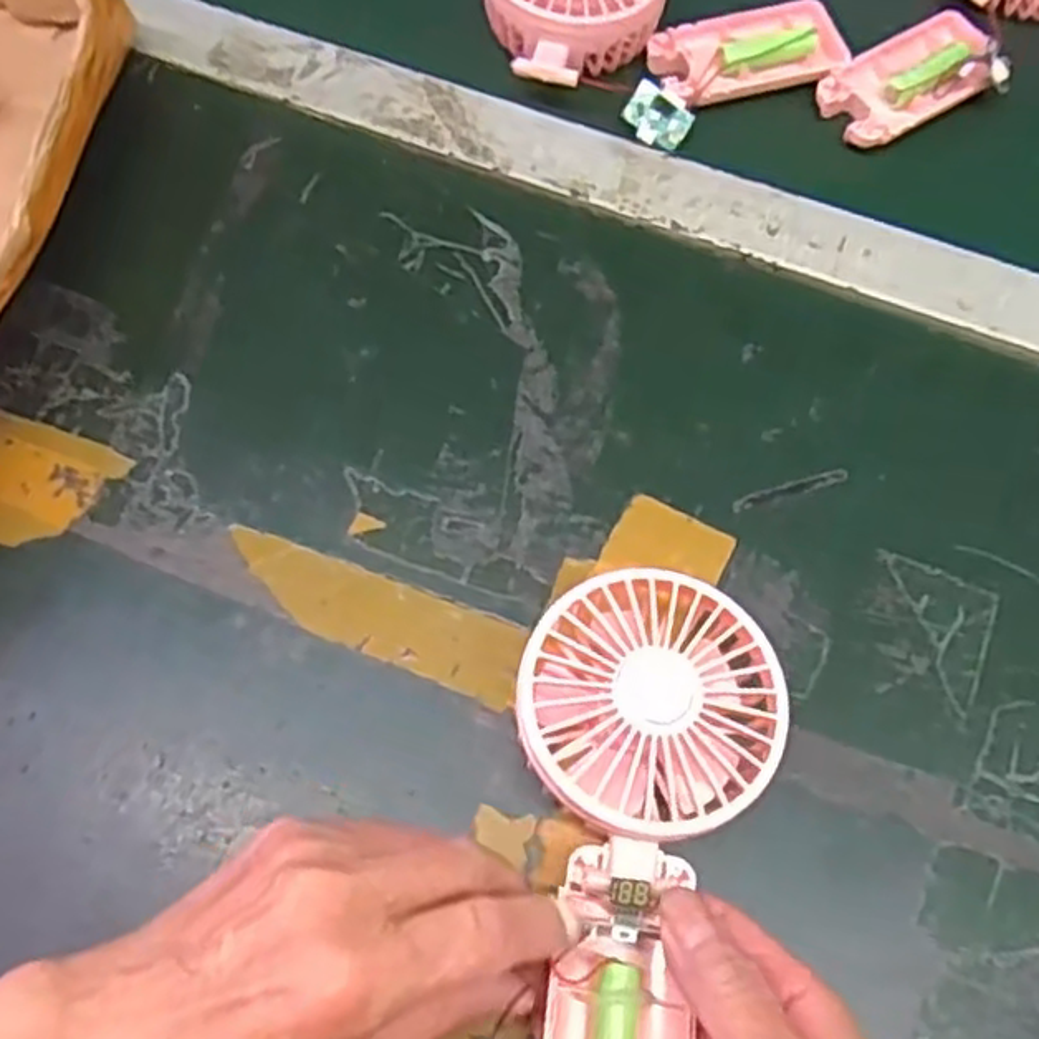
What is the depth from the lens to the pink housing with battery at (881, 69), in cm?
47.1
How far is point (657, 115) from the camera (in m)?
0.458
